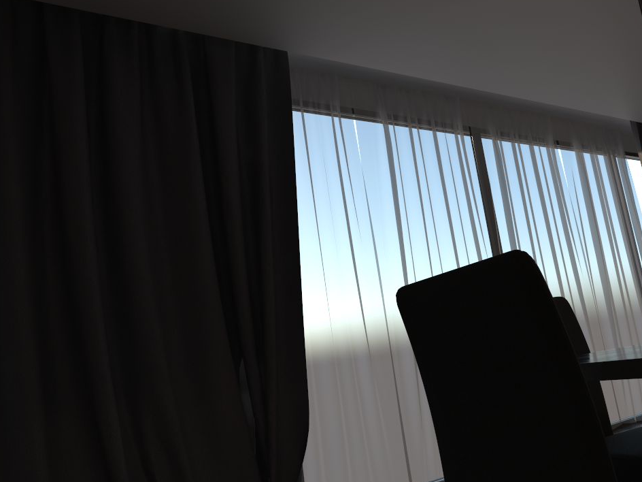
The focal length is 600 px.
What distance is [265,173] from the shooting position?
3.25m

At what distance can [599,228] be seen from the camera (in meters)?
5.15

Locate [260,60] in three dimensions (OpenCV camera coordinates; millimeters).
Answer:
(-336, -1008, 3399)

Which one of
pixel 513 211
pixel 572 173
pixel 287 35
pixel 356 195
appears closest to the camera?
pixel 287 35

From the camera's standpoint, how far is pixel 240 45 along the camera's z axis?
11.3 feet

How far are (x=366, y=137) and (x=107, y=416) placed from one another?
2.33 metres

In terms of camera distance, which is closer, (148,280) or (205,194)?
(148,280)

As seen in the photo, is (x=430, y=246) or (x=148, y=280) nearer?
(x=148, y=280)

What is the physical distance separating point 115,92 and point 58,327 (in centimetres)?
111

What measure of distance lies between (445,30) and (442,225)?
1.42 meters

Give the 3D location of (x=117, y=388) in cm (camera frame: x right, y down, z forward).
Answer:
(-88, 64, 271)

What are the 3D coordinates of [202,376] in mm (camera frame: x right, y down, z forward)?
(-552, 633, 2888)

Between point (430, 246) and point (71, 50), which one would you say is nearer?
point (71, 50)

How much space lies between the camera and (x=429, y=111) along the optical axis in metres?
4.32

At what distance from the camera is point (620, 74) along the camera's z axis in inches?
155

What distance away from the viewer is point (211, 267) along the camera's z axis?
3.00m

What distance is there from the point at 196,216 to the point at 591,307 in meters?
3.41

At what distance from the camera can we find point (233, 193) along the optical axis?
3137 mm

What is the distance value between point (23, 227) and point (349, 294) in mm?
1761

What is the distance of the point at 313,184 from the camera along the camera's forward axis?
12.2 feet

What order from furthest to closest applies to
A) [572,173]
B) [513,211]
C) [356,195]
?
[572,173], [513,211], [356,195]

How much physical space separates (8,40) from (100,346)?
55.0 inches

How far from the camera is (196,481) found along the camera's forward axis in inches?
108
